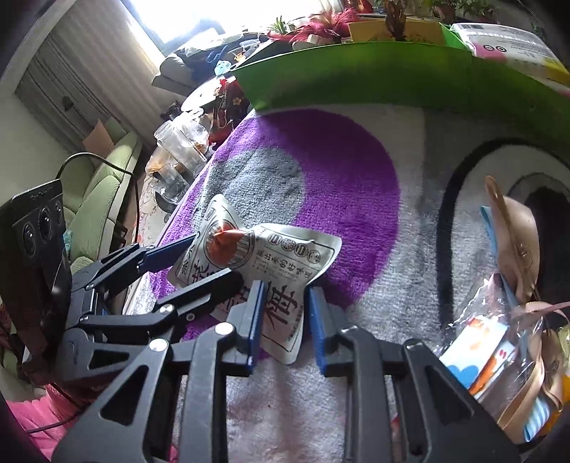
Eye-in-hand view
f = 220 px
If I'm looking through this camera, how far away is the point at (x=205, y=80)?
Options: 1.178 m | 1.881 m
1.178 m
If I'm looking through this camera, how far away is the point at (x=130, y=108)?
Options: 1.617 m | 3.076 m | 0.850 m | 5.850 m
1.617 m
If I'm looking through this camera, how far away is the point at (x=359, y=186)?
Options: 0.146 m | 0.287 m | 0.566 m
0.146 m
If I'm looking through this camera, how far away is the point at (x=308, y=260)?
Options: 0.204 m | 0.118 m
0.118 m
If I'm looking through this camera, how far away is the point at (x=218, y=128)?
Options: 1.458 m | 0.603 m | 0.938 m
0.603 m
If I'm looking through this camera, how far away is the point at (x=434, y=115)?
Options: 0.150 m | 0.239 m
0.150 m
